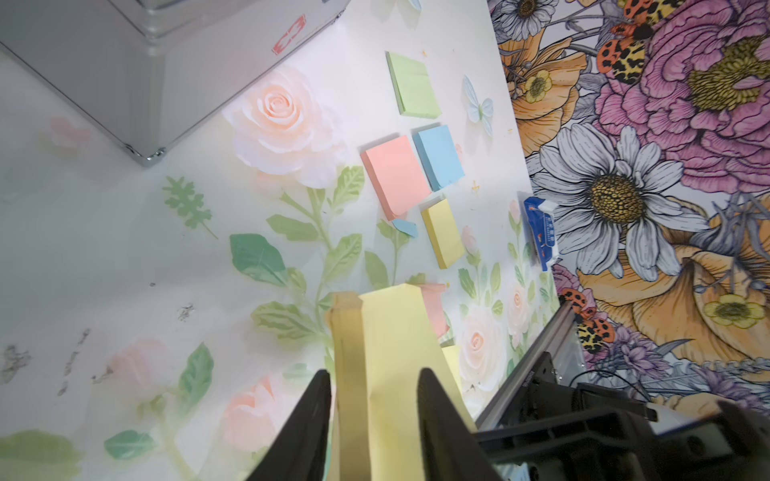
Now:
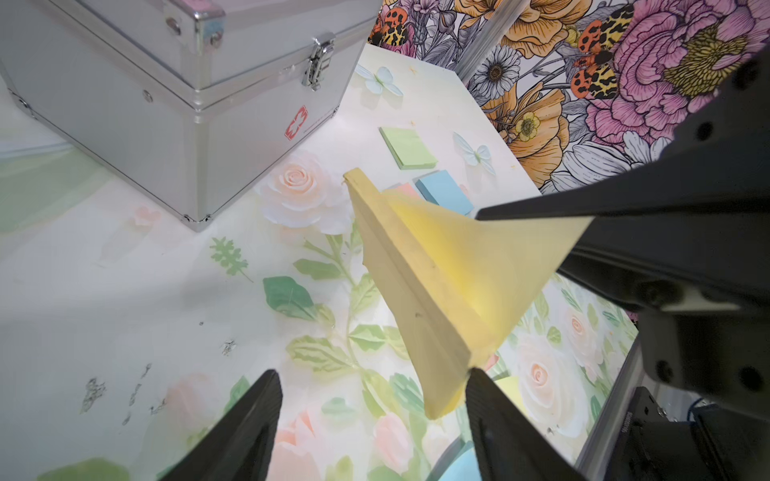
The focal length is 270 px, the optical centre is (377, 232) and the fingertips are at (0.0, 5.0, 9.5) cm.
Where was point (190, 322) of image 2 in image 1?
[137, 282]
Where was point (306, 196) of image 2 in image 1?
[288, 134]
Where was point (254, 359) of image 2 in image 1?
[215, 325]
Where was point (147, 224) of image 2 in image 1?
[71, 145]
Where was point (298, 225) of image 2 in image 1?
[276, 172]
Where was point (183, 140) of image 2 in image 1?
[129, 64]
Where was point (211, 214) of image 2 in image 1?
[166, 147]
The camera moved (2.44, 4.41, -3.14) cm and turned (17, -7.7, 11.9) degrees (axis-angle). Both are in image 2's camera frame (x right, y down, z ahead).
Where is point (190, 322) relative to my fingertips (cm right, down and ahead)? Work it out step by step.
In image 1: (137, 282)
Lens distortion: small
Corrected for the turn = (137, 282) rotated by (-17, 7.7, -11.9) degrees = (194, 410)
Shift in y = 410 - 322 = 88 px
Pixels from centre = 410 - 232 = 178 px
Depth = (focal length * move down - pixels from centre * move ahead) / shift = (270 * 4.41 - 178 * (-3.14)) / 88 = (1190.7 - (-558.92)) / 88 = 1749.62 / 88 = 19.9 cm
Right of the camera: about -13.7 cm
Down from the camera: about 6.2 cm
From the fingertips = (right, down, depth) - fingertips = (-13.7, 6.2, 19.9) - (0.0, 5.0, 9.5) = (-13.7, 1.2, 10.4) cm
Between the fingers? no
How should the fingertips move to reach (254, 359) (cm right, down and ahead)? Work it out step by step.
In image 1: (215, 325)
Lens distortion: small
Corrected for the turn = (215, 325) rotated by (-17, 7.7, -11.9) degrees = (270, 450)
Shift in y = 450 - 359 = 91 px
Pixels from centre = 450 - 232 = 218 px
Depth = (focal length * move down - pixels from centre * move ahead) / shift = (270 * 4.41 - 218 * (-3.14)) / 91 = (1190.7 - (-684.52)) / 91 = 1875.22 / 91 = 20.6 cm
Right of the camera: about -9.4 cm
Down from the camera: about 9.1 cm
From the fingertips = (right, down, depth) - fingertips = (-9.4, 9.1, 20.6) - (0.0, 5.0, 9.5) = (-9.4, 4.1, 11.1) cm
Between the fingers? no
